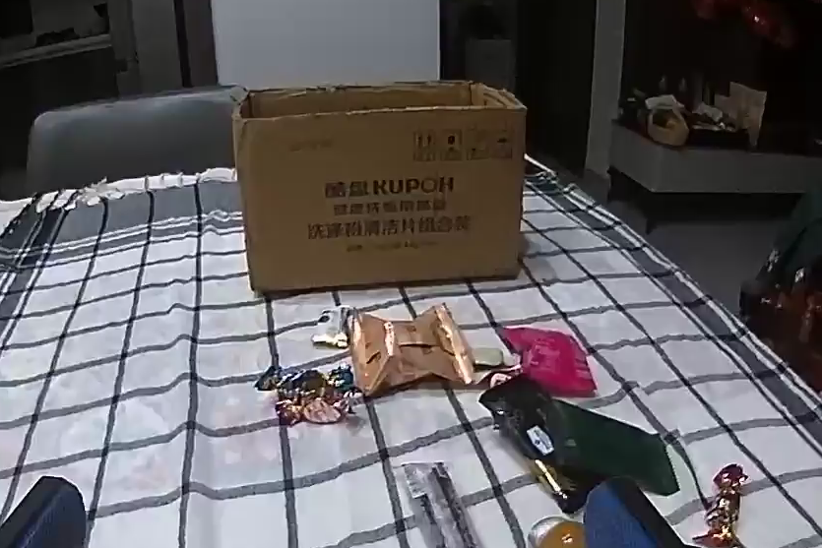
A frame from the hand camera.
[request] In three-dimensional space, how far apart are the cardboard box seen at (360, 184) and the pink packet seen at (551, 357)? Tell me briefly.
[reply] It comes to 198 millimeters.
[request] For the cardboard box seen at (360, 184) and the pink packet seen at (551, 357), whose distance to the camera is larger? Tell me briefly.
[reply] I'd go with the cardboard box.
[request] Width across the cardboard box seen at (360, 184), please. Tell me briefly.
[reply] 230 millimeters or so.
